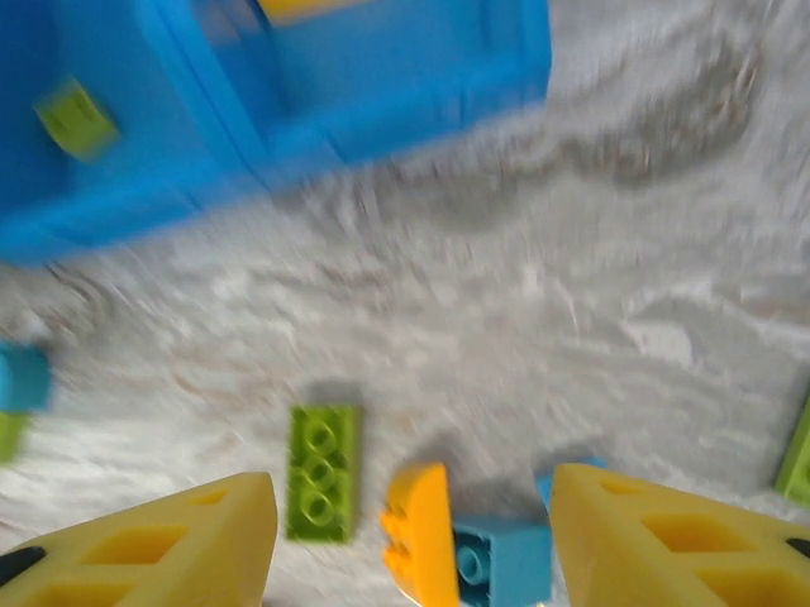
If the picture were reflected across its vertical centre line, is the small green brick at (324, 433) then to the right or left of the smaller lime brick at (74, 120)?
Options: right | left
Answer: left
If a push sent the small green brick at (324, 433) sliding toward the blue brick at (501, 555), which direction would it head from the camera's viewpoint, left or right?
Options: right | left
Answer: right
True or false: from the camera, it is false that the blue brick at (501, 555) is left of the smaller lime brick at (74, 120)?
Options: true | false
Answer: true
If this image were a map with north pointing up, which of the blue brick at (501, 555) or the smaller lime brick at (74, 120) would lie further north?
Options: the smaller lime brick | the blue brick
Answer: the smaller lime brick
